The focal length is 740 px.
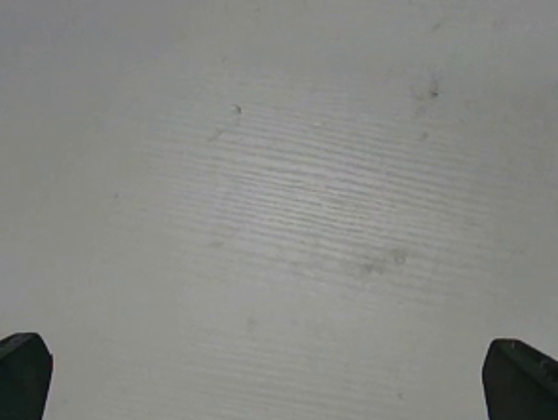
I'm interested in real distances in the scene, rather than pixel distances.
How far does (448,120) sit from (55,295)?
0.21m

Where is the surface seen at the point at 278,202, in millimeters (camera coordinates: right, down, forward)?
(0, -3, 358)

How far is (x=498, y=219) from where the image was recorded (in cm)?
34.3

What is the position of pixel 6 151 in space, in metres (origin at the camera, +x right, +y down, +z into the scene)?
(-0.139, -0.030, 0.383)

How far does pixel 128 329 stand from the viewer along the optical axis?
35.2cm

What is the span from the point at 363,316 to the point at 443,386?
0.157 ft

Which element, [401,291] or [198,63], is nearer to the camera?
[401,291]

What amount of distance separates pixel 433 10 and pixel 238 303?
173 mm

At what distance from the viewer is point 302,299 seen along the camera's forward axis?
1.133 feet

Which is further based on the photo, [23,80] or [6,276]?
[23,80]

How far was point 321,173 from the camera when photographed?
14.14 inches

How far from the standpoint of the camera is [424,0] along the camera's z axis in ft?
1.23

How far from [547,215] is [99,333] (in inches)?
8.57

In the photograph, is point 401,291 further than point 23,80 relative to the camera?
No

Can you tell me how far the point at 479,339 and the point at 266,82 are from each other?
0.16 metres

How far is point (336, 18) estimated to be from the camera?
0.38 metres

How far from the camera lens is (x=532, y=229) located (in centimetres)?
34.0

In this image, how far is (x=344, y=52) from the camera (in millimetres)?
373

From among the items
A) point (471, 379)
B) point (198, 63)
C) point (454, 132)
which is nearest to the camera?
point (471, 379)

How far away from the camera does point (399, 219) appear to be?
13.74 inches

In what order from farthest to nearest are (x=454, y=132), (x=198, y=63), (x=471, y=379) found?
(x=198, y=63) → (x=454, y=132) → (x=471, y=379)

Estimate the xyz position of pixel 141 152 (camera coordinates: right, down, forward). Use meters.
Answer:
(-0.068, -0.028, 0.373)

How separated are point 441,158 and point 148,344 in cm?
16.4
